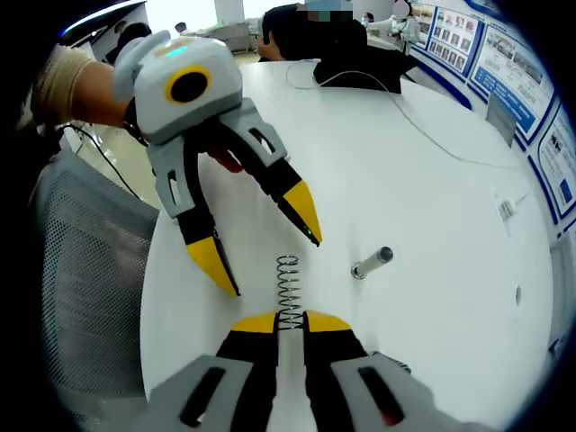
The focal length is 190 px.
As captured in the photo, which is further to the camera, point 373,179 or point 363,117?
point 363,117

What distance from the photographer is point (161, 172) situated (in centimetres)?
10.9

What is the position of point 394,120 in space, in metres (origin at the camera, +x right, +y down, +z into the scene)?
(0.194, -0.192, 0.283)

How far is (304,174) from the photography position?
0.217 meters

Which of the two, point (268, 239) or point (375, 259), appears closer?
point (375, 259)

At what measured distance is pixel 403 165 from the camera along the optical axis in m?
0.230

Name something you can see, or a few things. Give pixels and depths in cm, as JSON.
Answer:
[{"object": "spring", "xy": [288, 283], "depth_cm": 16.3}]

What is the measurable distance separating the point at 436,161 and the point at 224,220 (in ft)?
1.086

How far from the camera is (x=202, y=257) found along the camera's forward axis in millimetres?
114

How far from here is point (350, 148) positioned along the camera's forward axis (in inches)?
9.39

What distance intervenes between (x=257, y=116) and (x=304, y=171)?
10.1cm

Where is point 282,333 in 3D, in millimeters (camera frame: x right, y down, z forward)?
(-8, 96, 144)

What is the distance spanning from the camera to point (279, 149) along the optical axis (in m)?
0.131

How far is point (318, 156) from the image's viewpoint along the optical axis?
0.231 meters

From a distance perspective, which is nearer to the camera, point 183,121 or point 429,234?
point 183,121

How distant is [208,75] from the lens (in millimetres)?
76

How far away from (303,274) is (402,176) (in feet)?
0.600

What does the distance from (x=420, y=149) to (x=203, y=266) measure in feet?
1.119
